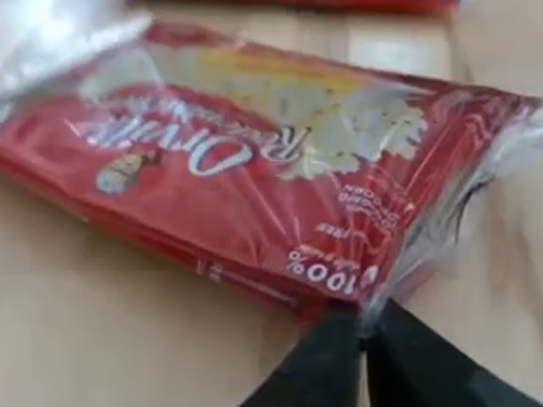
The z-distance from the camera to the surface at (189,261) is 12.9 centimeters.
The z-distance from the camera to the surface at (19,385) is 12.3 centimeters.
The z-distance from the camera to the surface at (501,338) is 12.5 centimeters.
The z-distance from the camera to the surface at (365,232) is 12.1 centimeters.
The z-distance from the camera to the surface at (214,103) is 16.3 centimeters.
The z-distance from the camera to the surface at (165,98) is 16.8 centimeters.
